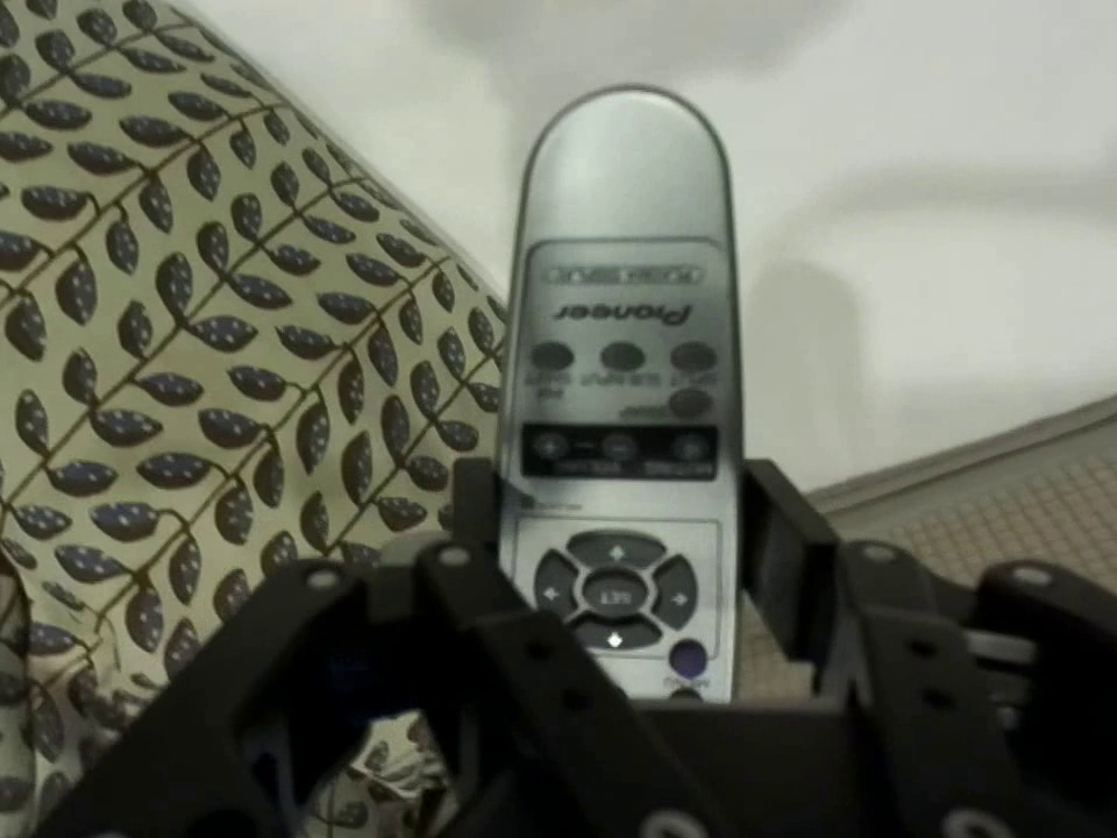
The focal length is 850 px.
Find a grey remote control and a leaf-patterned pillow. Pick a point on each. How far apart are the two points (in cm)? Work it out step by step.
Grey remote control: pixel (620, 489), depth ≈ 15.5 cm
Leaf-patterned pillow: pixel (109, 292), depth ≈ 27.1 cm
Difference across the image ≈ 14.9 cm
Depth difference = 27.1 - 15.5 = 11.6 cm
Total distance = √(difference across the image² + depth difference²) = √(14.9² + 11.6²) = 18.9 cm
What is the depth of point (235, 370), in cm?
27.8
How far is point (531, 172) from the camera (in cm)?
15.3
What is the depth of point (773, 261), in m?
0.330
